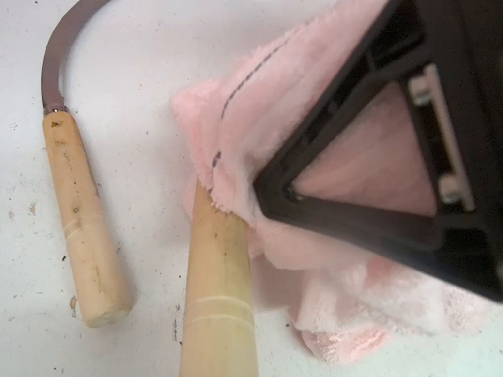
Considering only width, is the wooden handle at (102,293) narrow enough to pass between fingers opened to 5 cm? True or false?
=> true
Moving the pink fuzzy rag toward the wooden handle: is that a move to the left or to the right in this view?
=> left
